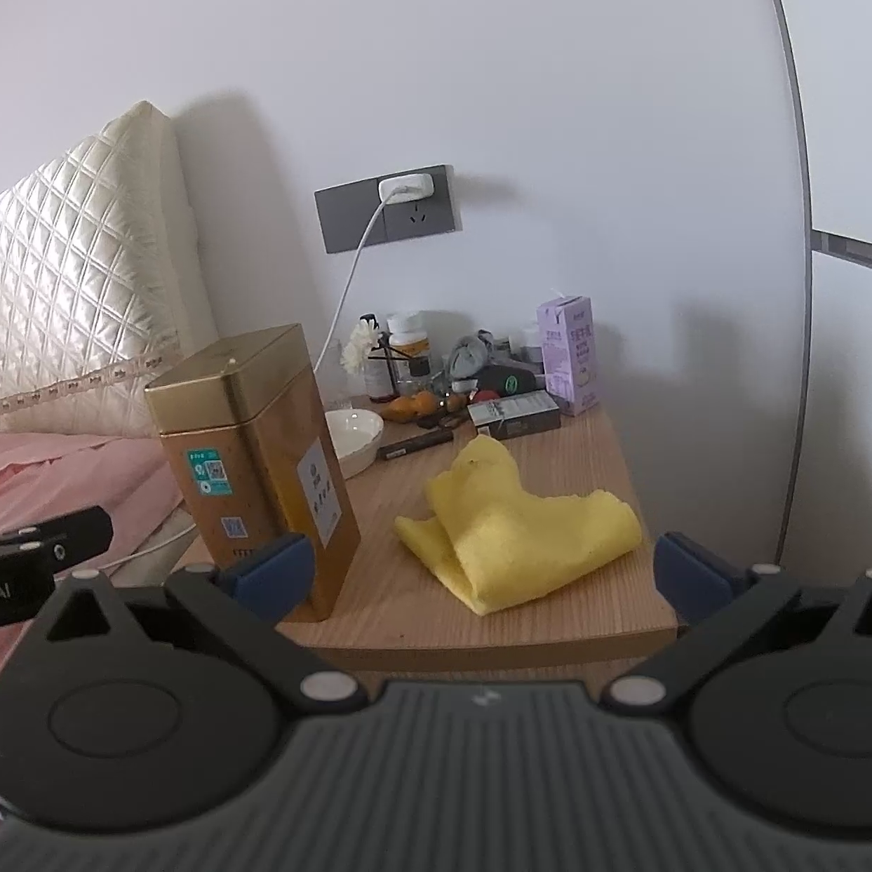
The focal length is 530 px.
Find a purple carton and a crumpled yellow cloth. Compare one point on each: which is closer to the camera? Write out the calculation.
Purple carton: at (570, 353), depth ~ 53.2 cm
Crumpled yellow cloth: at (525, 529), depth ~ 31.7 cm
Compare the depths: 31.7 < 53.2
Answer: crumpled yellow cloth
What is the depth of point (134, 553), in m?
0.493
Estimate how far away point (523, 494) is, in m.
0.356
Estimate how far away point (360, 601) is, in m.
0.332
